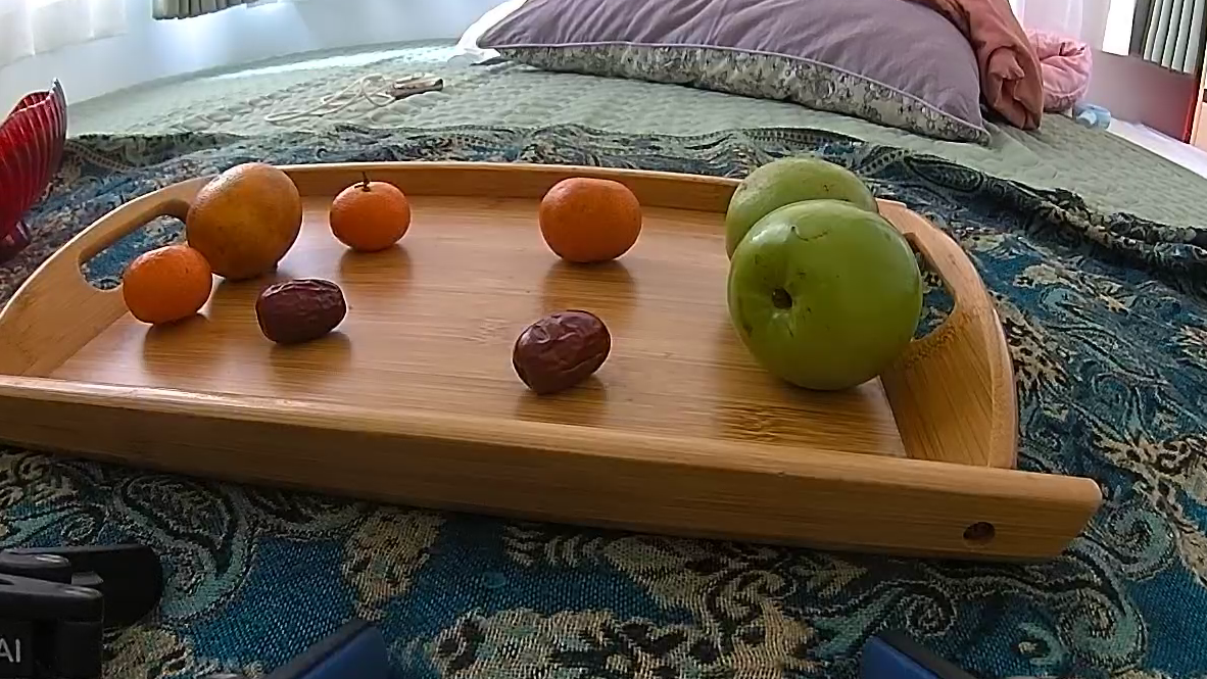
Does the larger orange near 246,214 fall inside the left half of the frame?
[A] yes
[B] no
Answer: A
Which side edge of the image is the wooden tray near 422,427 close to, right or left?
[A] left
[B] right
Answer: A
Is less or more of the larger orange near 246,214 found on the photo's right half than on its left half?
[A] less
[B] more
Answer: A
